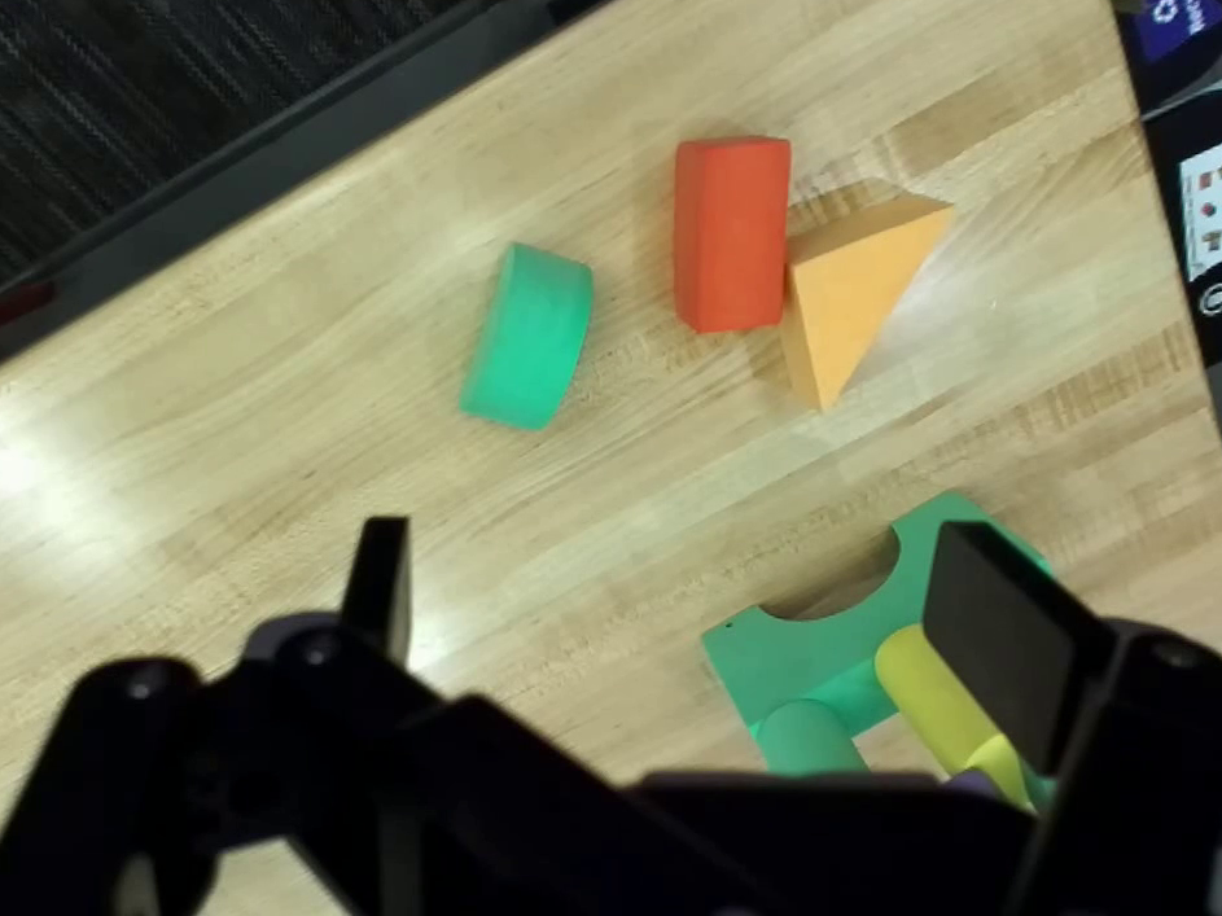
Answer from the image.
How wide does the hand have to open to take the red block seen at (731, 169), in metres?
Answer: Maybe 0.045 m.
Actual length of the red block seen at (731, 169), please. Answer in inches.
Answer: It's about 3.0 in long.
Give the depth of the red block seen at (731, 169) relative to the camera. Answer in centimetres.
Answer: About 37.6 cm.
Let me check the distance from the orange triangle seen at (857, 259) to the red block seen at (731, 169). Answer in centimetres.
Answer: About 6.9 cm.
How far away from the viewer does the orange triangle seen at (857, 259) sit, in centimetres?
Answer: The orange triangle seen at (857, 259) sits about 39.6 cm away.
